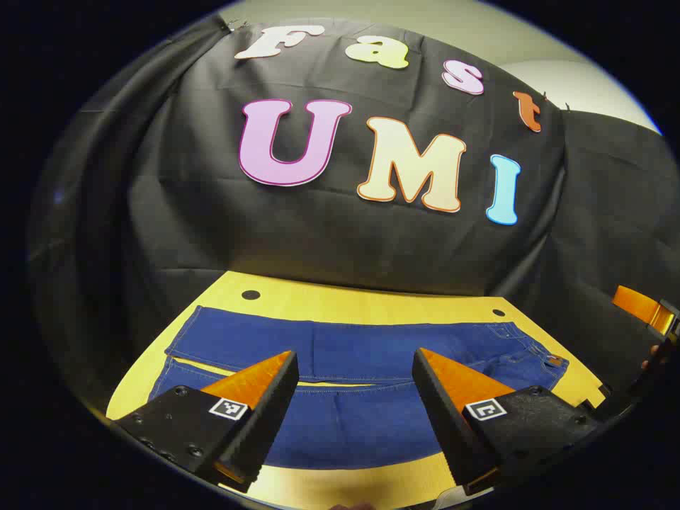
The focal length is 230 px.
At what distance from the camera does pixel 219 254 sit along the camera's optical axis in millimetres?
652

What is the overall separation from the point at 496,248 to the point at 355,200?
0.515 metres

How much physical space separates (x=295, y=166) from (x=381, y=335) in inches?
20.43

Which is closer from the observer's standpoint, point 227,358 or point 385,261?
point 227,358

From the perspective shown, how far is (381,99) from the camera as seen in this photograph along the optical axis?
497 mm

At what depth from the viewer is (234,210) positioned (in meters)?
0.603

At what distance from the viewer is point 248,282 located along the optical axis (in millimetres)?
639

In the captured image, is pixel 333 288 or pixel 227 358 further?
pixel 333 288

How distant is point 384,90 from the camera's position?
486mm

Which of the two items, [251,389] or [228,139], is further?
[228,139]

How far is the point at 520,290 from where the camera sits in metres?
0.645

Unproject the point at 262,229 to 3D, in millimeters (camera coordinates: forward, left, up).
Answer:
(625, 225, 83)

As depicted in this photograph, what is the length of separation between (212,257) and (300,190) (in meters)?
0.376

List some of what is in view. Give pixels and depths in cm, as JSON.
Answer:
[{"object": "black cloth wall", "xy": [359, 234], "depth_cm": 62.8}, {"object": "yellow table", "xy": [345, 293], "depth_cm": 65.2}]

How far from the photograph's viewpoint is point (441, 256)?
65.3 cm

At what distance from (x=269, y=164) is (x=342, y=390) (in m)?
0.611

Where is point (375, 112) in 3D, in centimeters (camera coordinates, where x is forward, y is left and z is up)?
(51.0, -8.9, 45.4)

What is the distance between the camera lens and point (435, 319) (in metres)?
0.541
